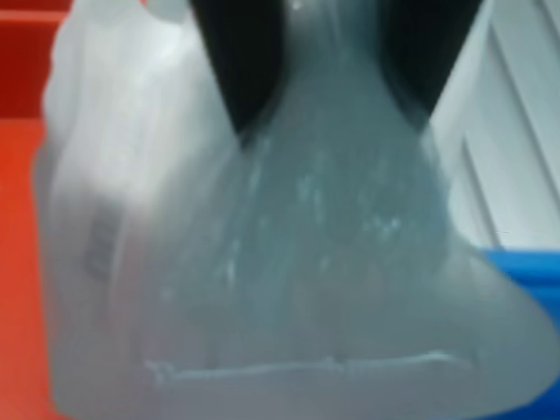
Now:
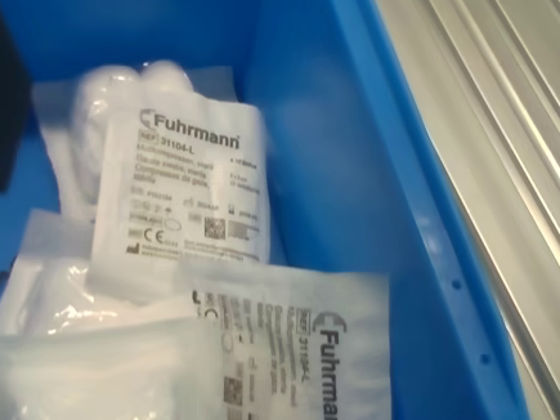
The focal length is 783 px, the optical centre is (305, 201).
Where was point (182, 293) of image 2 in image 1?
out of view
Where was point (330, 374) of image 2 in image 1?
out of view
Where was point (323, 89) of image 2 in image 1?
out of view
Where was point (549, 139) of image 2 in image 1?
out of view
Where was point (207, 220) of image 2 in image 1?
out of view
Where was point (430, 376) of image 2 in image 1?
out of view
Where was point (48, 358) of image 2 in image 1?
out of view
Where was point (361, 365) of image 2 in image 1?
out of view
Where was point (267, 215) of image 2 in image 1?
out of view
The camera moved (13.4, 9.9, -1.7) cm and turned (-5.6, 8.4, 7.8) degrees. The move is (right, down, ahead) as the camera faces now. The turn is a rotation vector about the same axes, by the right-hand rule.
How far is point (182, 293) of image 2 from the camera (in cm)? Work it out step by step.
Match in image 1: out of view, so can't triangulate
Depth by eye ≈ 26.4 cm
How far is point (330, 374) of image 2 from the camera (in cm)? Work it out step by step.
Match in image 1: out of view, so can't triangulate
Depth by eye ≈ 23.2 cm
